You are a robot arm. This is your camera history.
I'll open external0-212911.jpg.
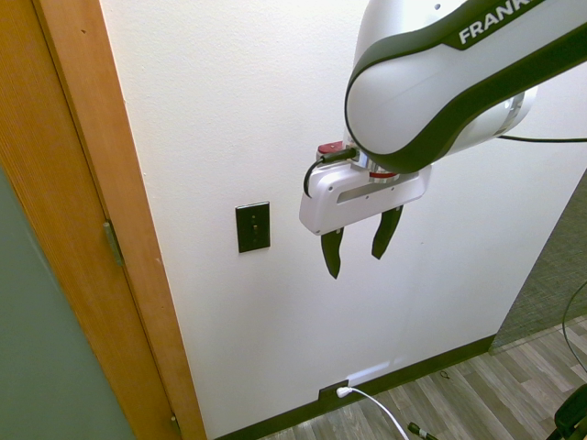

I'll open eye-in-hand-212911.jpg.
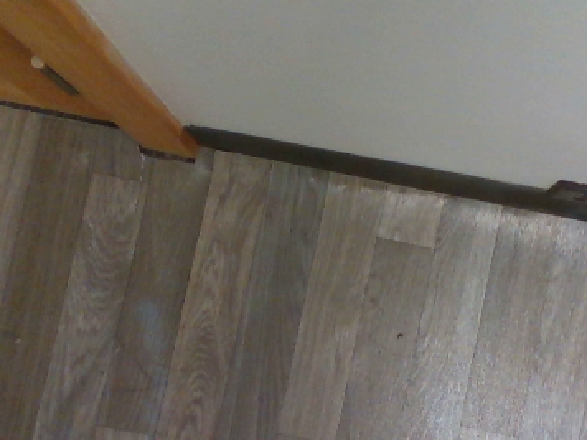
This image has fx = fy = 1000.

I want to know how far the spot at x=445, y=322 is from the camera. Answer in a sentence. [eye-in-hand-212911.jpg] The picture puts the spot at x=445, y=322 at a depth of 70.8 centimetres.
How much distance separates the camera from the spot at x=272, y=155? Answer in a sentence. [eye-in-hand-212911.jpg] The range from the camera to the spot at x=272, y=155 is 71.1 centimetres.
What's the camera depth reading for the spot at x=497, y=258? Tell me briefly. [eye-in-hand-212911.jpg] The depth of the spot at x=497, y=258 is 70.9 centimetres.
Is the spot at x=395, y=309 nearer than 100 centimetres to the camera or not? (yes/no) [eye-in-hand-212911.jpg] yes
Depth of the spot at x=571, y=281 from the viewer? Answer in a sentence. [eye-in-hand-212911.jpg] Relative to the camera, the spot at x=571, y=281 sits at a depth of 70.3 centimetres.
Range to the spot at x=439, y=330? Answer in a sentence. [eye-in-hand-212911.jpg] The spot at x=439, y=330 has a depth from the camera of 70.7 centimetres.
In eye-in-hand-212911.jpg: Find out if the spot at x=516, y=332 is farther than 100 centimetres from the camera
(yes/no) no
